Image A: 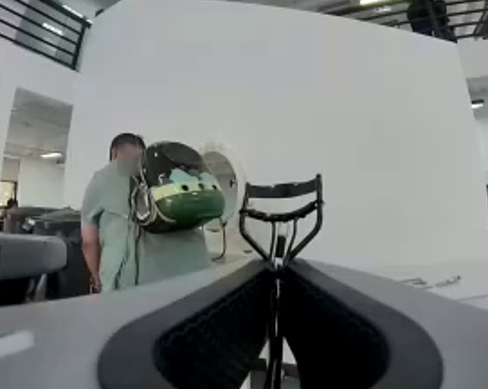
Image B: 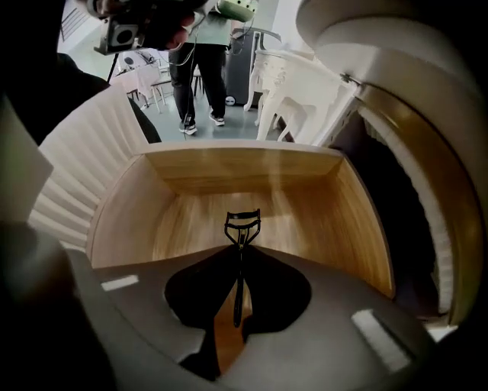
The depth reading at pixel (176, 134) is 1.1 metres.
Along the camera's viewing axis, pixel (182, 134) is 1.1 metres out.
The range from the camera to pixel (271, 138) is 1.2 metres.
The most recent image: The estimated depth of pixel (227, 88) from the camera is 1.3 metres.
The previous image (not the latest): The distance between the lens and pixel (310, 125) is 1.7 metres.
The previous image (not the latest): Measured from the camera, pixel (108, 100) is 2.8 metres away.
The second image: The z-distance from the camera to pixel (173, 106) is 1.4 metres.
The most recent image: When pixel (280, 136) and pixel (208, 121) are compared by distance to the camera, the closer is pixel (280, 136).
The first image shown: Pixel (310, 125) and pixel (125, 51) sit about 2.4 metres from each other.
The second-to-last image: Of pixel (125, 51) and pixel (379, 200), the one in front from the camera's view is pixel (379, 200).
